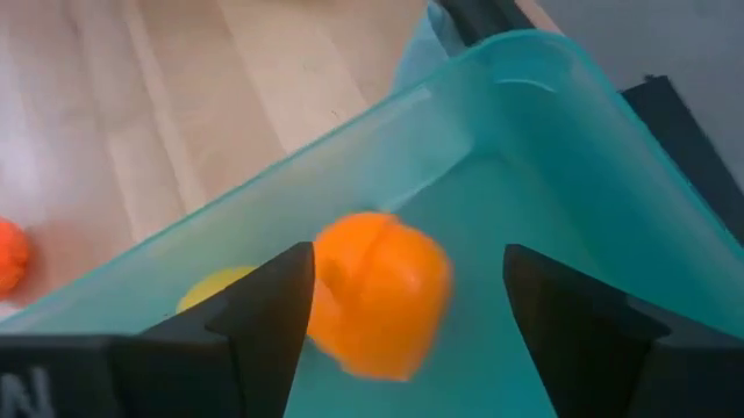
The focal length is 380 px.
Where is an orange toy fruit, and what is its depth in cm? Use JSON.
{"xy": [384, 272], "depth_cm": 11.9}
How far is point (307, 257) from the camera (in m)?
0.102
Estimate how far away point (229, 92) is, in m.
0.203
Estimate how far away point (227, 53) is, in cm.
20.8
